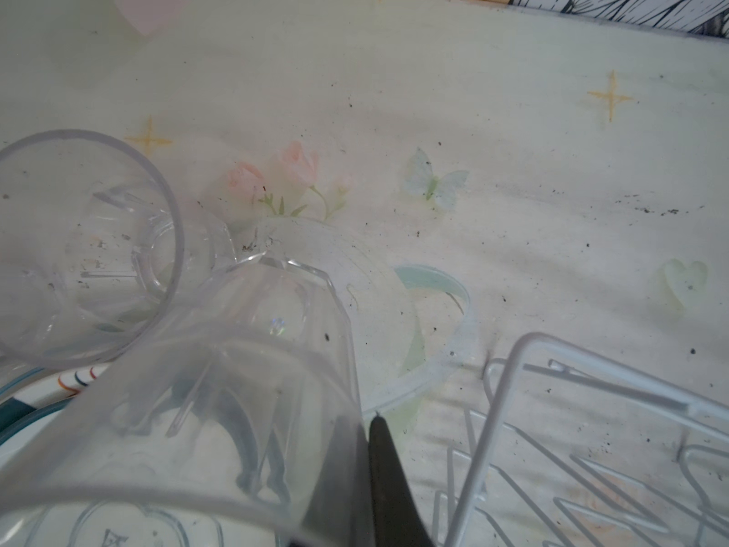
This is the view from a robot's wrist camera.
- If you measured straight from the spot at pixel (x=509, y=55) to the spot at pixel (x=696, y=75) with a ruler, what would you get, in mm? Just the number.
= 146
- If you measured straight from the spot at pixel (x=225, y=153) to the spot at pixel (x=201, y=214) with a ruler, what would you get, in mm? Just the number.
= 42
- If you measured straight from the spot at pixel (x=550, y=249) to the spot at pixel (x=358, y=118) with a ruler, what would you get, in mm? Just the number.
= 161
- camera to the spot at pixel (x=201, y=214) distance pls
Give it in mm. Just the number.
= 203
